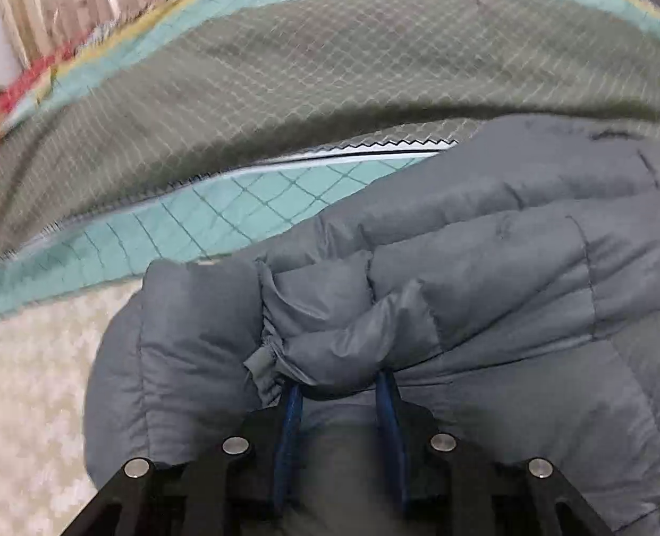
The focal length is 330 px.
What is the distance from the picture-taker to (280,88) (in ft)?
0.769

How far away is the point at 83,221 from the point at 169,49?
0.212 metres

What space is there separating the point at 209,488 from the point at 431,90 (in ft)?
0.876

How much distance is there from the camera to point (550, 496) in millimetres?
46

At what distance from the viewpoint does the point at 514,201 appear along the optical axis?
0.406ft

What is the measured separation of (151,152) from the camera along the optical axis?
249mm

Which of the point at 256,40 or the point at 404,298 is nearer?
the point at 404,298

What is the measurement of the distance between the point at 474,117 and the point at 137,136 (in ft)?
0.972

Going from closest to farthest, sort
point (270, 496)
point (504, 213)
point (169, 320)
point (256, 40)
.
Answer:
1. point (270, 496)
2. point (169, 320)
3. point (504, 213)
4. point (256, 40)

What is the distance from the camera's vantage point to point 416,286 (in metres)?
0.107

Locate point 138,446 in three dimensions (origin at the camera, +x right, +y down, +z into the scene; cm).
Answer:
(-5.8, 5.1, 7.4)

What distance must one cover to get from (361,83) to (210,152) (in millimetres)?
129

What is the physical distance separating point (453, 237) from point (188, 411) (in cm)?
11.0

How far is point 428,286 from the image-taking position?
107mm

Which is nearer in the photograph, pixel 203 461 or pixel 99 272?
pixel 203 461

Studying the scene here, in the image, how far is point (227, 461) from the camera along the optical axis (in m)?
0.065

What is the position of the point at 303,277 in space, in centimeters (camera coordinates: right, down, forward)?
(-1.0, 0.3, 12.5)

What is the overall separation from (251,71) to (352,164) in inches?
5.47

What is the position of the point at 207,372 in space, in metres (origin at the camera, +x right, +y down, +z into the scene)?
(-0.039, 0.032, 0.095)

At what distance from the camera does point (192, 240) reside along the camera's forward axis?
0.204 metres

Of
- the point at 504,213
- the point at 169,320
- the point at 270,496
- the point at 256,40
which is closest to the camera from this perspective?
the point at 270,496

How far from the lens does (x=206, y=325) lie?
0.099m

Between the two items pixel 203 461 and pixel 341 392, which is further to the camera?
pixel 341 392
